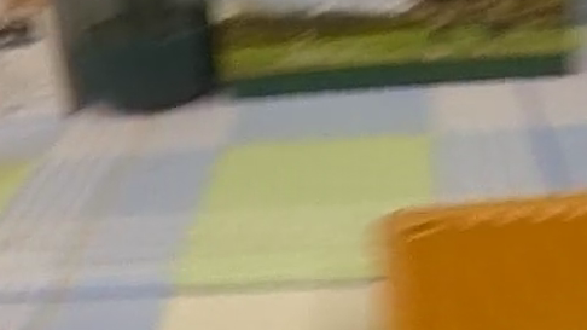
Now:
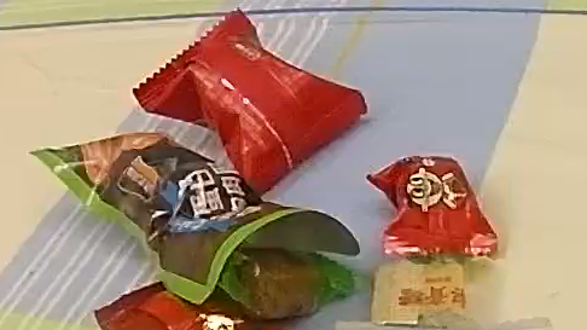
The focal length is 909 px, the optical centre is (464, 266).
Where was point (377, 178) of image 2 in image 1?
out of view
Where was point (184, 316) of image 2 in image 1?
out of view
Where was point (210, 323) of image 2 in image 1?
out of view
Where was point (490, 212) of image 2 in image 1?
out of view
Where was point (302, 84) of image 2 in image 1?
out of view
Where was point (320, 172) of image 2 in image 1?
out of view
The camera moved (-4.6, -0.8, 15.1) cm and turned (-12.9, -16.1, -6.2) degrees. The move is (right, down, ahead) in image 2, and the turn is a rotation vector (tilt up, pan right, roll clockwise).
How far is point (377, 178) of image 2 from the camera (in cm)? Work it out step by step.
Same point in image 1: out of view, so can't triangulate
Estimated depth ≈ 25.3 cm
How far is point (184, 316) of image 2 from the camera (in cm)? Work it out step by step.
Same point in image 1: out of view, so can't triangulate
Estimated depth ≈ 21.7 cm
